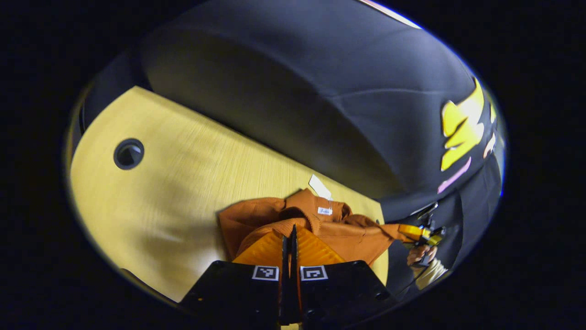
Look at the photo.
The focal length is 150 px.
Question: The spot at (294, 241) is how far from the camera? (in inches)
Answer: 4.4 inches.

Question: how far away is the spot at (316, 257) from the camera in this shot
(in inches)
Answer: 3.4 inches.

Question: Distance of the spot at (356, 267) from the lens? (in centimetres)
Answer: 6.2 centimetres.

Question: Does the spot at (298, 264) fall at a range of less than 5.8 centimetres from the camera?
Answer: No.

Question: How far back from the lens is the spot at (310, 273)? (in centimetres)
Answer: 6.3 centimetres.

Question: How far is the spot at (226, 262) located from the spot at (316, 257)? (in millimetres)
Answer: 62 millimetres.

